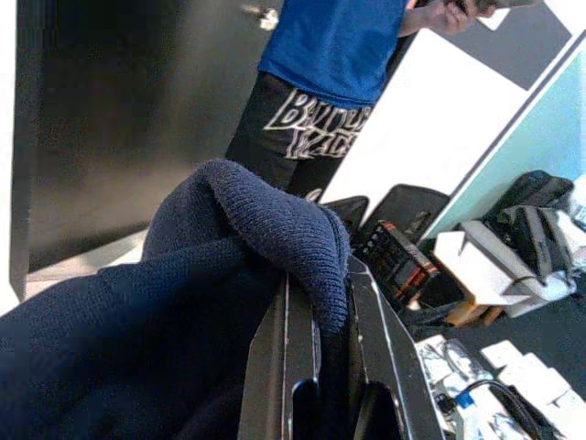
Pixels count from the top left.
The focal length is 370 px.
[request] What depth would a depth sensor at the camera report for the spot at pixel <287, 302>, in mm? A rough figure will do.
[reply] 77 millimetres.
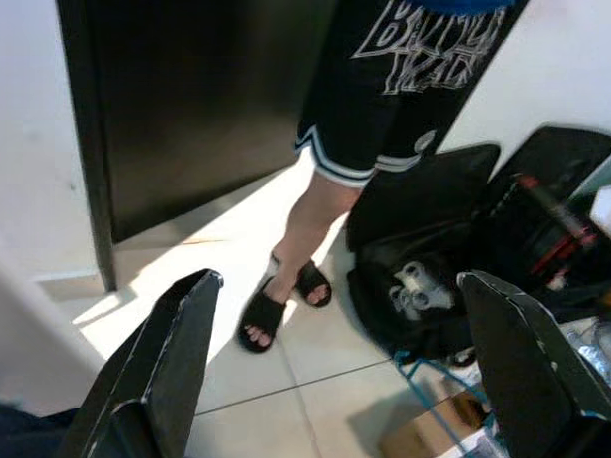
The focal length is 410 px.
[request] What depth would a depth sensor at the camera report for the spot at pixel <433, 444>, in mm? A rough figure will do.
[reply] 817 millimetres.
